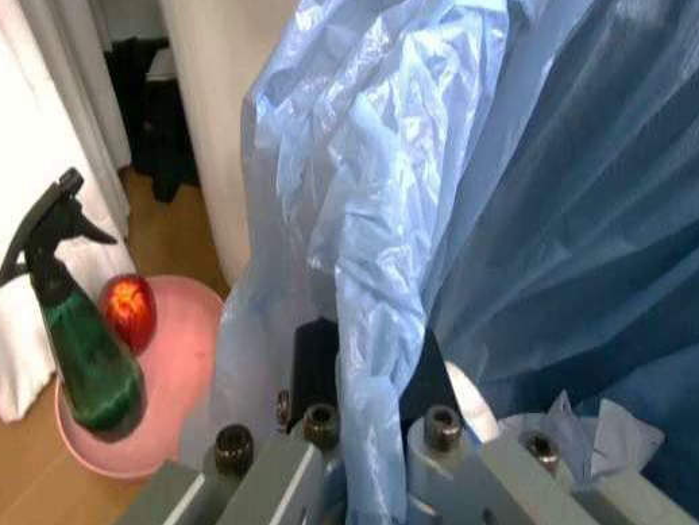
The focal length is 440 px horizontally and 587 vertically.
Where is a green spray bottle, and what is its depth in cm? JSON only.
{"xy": [103, 378], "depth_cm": 45.5}
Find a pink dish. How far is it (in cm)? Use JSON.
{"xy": [178, 356], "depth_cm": 54.3}
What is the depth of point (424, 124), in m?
0.112
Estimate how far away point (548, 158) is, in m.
0.190
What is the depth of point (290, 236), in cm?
12.7
